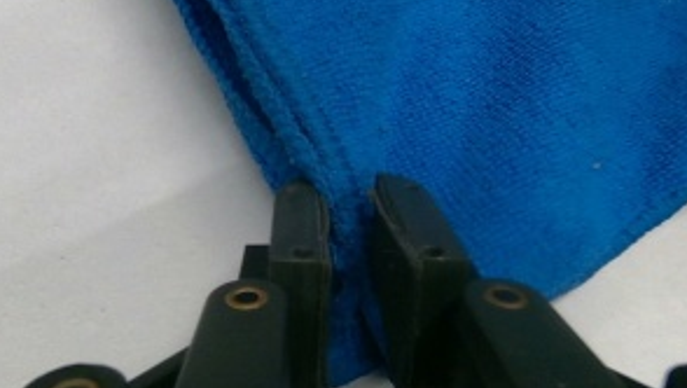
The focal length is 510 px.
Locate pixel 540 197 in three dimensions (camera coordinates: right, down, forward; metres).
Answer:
(0.041, 0.001, 0.111)

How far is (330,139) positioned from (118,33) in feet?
0.23

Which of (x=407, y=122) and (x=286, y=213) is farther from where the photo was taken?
(x=407, y=122)

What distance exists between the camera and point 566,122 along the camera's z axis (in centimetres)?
11.9

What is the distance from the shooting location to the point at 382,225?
0.09 m

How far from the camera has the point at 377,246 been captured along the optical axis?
90 millimetres

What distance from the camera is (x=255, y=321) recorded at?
64mm

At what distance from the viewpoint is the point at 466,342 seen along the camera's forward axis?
6.9 cm

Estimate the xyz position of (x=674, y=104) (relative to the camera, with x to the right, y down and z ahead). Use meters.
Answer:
(0.077, -0.021, 0.127)

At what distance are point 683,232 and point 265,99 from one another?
0.406 ft

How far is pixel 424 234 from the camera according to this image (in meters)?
0.08

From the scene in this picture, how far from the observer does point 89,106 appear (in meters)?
0.12

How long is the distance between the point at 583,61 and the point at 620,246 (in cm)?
4.5

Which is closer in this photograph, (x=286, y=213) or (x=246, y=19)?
(x=286, y=213)

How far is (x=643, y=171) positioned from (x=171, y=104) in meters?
0.11

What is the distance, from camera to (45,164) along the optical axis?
11.1cm

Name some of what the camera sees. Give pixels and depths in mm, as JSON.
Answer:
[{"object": "cloth", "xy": [501, 59], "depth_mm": 125}]

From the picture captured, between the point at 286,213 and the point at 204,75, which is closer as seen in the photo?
the point at 286,213
